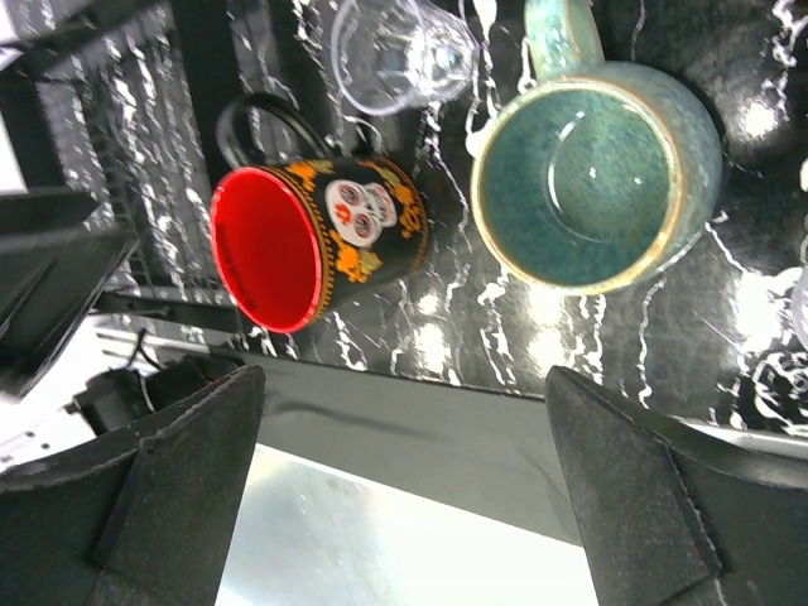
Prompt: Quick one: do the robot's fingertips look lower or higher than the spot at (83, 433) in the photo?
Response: higher

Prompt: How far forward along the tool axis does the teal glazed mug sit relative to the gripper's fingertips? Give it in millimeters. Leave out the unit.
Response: 154

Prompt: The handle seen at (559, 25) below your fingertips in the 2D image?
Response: no

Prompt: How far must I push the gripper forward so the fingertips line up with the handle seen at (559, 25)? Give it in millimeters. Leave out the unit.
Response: 141

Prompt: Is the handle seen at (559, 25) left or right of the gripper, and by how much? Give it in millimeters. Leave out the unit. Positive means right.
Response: +66

